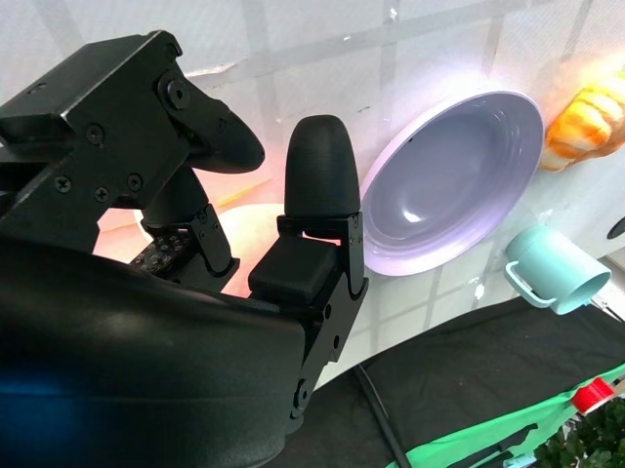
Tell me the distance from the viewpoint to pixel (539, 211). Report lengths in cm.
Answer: Roughly 50.7 centimetres.
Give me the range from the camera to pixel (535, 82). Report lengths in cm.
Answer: I'd say 34.4 centimetres.
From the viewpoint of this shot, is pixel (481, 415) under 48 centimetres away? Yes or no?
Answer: No
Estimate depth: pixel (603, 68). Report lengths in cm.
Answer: It's about 37.1 centimetres away.
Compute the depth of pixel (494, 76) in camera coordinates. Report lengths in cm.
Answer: Somewhere near 31.9 centimetres.
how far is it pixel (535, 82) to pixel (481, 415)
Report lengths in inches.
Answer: Straight line: 29.4 inches.
